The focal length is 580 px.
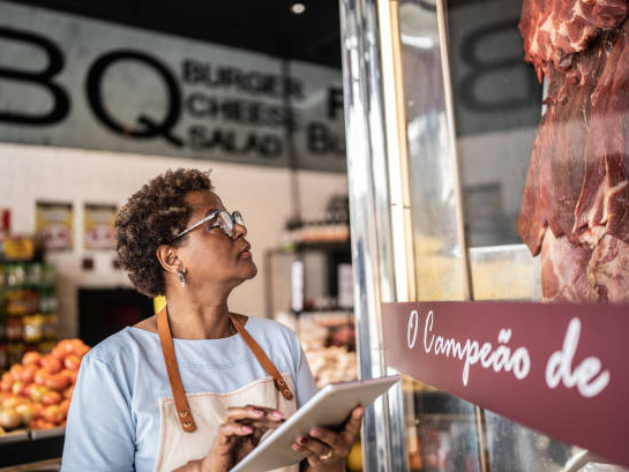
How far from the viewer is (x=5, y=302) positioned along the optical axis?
212 inches

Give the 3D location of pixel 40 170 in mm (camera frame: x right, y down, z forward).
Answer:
(-2718, -654, 5732)

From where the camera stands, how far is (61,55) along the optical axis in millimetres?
5763

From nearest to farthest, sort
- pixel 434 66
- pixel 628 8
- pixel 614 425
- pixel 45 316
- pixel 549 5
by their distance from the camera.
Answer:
pixel 614 425 < pixel 628 8 < pixel 549 5 < pixel 434 66 < pixel 45 316

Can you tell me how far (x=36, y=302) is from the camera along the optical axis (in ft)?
18.3

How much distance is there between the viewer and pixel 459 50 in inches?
85.0

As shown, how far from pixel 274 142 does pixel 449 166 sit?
5280 mm

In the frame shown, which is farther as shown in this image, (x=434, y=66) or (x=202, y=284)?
(x=434, y=66)

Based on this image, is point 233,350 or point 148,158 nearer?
point 233,350

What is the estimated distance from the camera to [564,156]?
1.45 m

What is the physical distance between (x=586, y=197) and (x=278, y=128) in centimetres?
607

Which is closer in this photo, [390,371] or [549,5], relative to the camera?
[549,5]

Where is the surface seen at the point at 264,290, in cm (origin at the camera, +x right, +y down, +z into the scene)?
(-60, 66, 707)

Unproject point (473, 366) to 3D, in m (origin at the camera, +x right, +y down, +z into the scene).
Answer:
(0.33, 0.27, 1.22)

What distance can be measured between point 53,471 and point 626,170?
3554 mm

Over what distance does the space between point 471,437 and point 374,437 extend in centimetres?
39

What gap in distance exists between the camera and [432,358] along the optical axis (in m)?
1.48

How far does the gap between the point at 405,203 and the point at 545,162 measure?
0.74 m

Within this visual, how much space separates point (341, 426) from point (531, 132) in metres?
1.00

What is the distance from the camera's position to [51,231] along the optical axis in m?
5.93

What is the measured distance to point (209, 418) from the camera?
148cm

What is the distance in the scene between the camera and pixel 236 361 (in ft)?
5.34

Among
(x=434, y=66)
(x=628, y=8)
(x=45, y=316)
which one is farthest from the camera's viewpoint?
(x=45, y=316)
